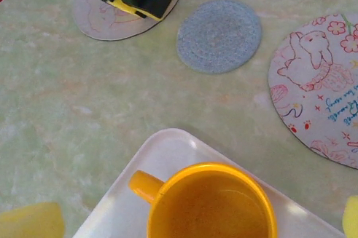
Prompt: what is distance of the pale pink coaster seen at (97, 22) to the camera
Answer in a sentence.
Response: As far as I can tell, the pale pink coaster seen at (97, 22) is 411 mm from the camera.

Prompt: i wonder if the grey-blue coaster seen at (218, 35) is wider than 200 mm
True or false?
Response: False

Prompt: Check which of the grey-blue coaster seen at (218, 35) and the white illustrated coaster seen at (352, 90) is farther from the camera. Answer in a sentence.
Response: Comparing the white illustrated coaster seen at (352, 90) and the grey-blue coaster seen at (218, 35), the more distant object is the grey-blue coaster.

